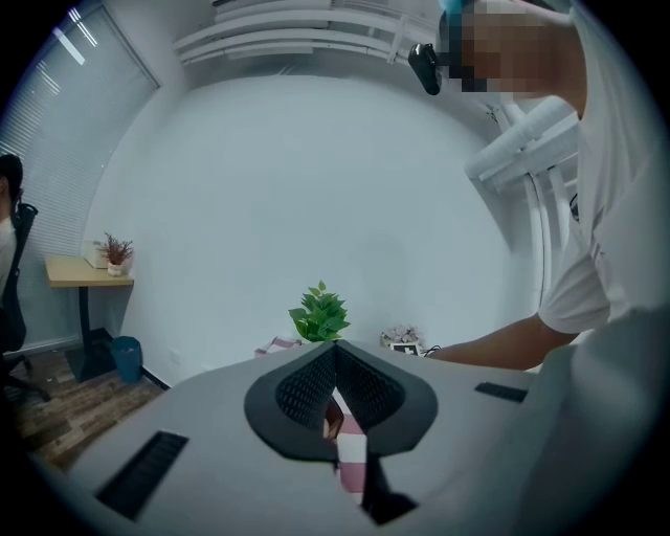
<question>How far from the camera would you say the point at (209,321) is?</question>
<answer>It's about 0.662 metres away.</answer>
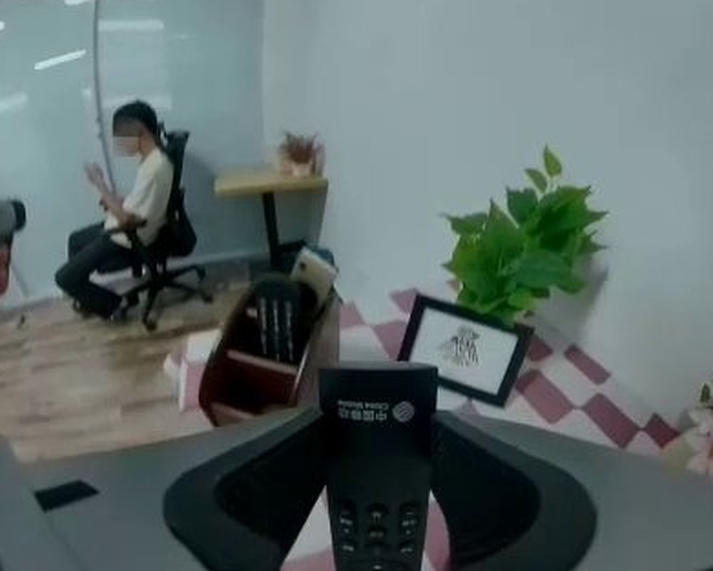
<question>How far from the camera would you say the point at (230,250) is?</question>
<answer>It's about 2.034 metres away.</answer>
